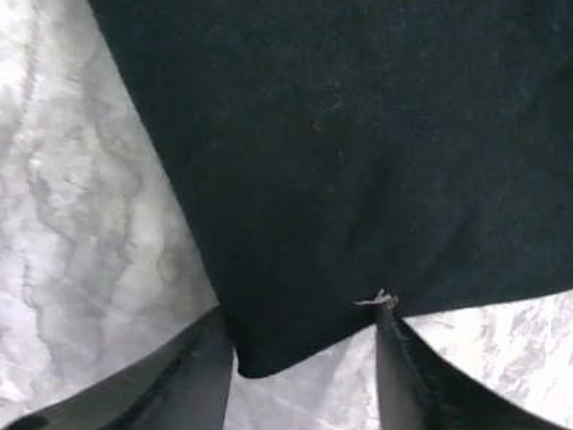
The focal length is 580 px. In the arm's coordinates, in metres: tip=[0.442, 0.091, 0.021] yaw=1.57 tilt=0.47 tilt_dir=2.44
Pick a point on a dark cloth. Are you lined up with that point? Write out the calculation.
Dark cloth: pixel (438, 103)
Spot straight below the gripper: (298, 312)
Gap right in the image ≈ 0.036 m
Gap up in the image ≈ 0.052 m
Image right, in the arm's axes = (cos(yaw), sin(yaw)) = (cos(1.57), sin(1.57)) = (0.001, 1.000)
Image up, in the arm's axes = (-sin(yaw), cos(yaw)) = (-1.000, 0.001)
Move = gap right · image right + gap up · image up = 0.036 · (0.001, 1.000) + 0.052 · (-1.000, 0.001) = (-0.052, 0.036) m
New position = tip + move = (0.442, 0.091) + (-0.052, 0.036) = (0.390, 0.127) m
Length of the move = √((-0.052)² + 0.036²) = 0.063 m
Lined up (within 0.02 m)? 0.063 ≥ 0.02, so no
